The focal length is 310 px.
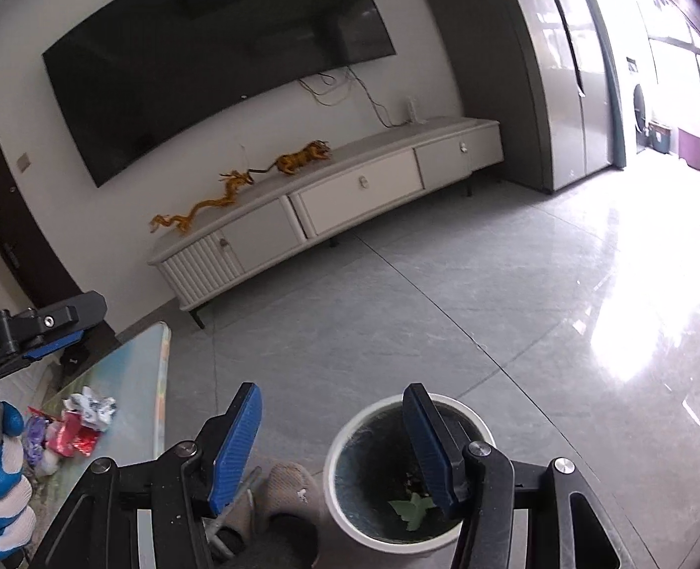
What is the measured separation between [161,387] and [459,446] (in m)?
0.401

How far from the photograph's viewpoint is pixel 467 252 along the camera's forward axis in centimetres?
115.3

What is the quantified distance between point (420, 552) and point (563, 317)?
2.585 ft

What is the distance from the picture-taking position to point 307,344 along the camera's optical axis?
1005mm

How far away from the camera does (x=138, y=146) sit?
3.316 feet

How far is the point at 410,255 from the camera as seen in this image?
125.5cm

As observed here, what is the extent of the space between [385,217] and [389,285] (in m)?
0.587

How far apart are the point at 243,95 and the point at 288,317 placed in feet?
3.284

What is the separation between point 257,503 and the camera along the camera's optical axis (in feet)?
1.879

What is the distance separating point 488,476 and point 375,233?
146.2 centimetres

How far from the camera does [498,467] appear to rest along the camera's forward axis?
65mm

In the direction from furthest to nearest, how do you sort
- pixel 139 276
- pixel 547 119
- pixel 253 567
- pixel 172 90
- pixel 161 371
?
pixel 139 276, pixel 547 119, pixel 172 90, pixel 161 371, pixel 253 567

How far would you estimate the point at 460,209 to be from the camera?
4.748 ft

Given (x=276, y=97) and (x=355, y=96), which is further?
(x=355, y=96)

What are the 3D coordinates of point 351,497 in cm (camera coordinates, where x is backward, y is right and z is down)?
(-38.8, 0.7, 32.3)

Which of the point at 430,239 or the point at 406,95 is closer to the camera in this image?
the point at 430,239

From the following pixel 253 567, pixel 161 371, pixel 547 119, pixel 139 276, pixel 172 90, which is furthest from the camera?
pixel 139 276

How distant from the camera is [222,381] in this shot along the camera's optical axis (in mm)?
977

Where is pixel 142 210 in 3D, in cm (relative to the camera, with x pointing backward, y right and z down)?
(-118.6, -97.6, -37.8)

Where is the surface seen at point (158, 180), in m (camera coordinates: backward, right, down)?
(-1.159, -0.865, -0.500)

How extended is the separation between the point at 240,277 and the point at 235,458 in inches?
49.41

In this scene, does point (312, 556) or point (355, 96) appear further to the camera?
point (355, 96)

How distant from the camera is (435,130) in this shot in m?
1.293
